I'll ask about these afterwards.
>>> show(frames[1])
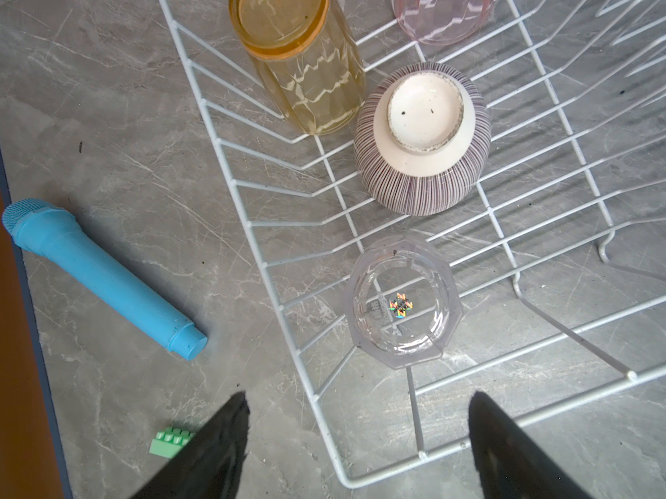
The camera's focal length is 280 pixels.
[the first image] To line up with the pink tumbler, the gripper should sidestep right.
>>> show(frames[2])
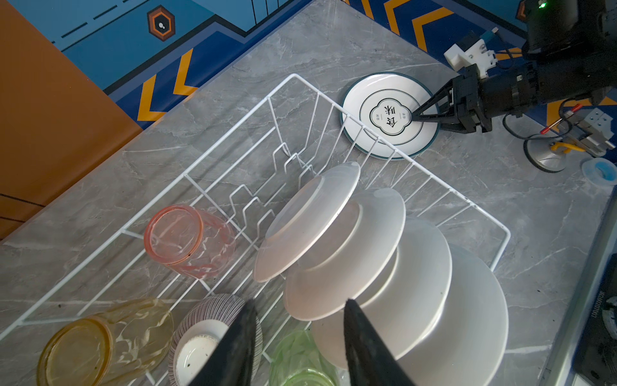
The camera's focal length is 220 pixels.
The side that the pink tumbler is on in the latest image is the left.
